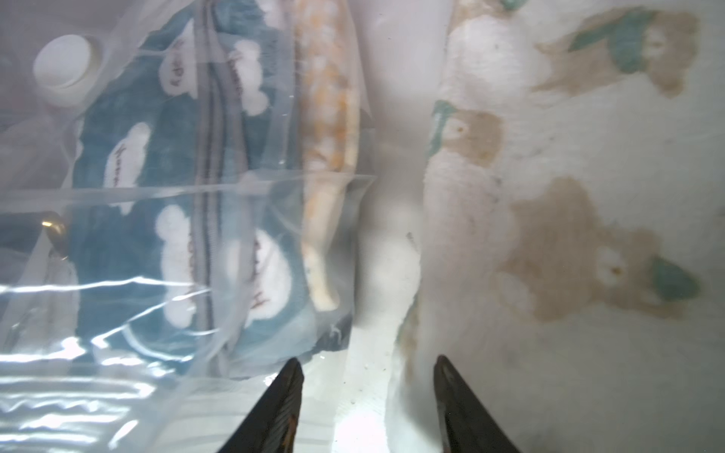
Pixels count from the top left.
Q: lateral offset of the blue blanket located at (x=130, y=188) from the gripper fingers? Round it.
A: left 0.18 meters
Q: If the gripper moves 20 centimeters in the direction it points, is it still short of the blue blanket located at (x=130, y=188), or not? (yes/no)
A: no
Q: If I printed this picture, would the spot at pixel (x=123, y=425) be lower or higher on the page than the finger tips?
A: lower
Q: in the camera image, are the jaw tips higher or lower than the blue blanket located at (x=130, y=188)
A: lower
